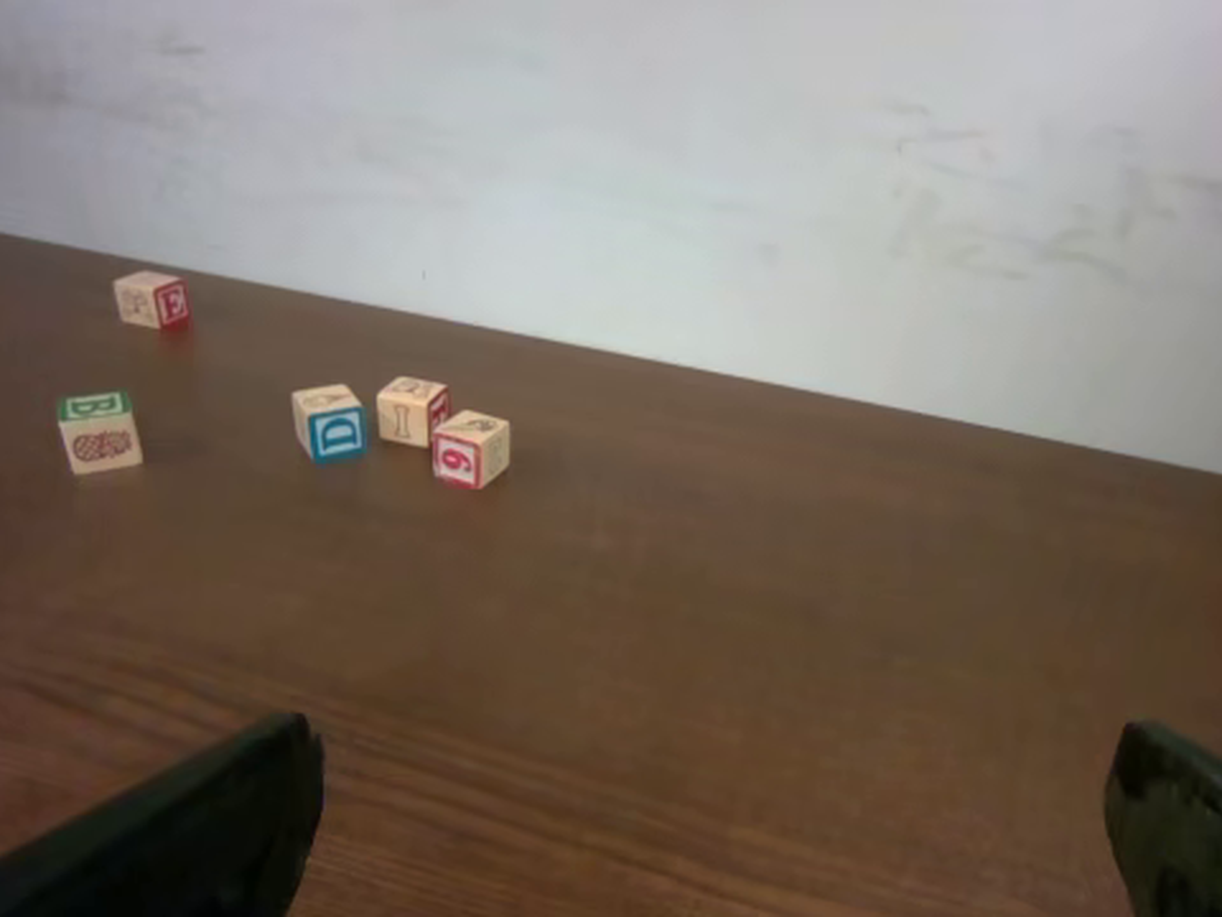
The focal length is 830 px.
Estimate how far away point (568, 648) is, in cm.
35.9
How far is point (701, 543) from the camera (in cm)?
44.2
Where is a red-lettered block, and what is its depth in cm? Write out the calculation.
Pixel: (472, 444)
Opposite edges: (431, 449), (510, 449)
Span in the image = 510 − 431 = 79 px
Physical span ≈ 4.3 cm
Distance from the camera = focal length × physical span ÷ span in the image = 830 × 4.3 ÷ 79 = 45.2 cm
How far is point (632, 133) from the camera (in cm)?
57.6
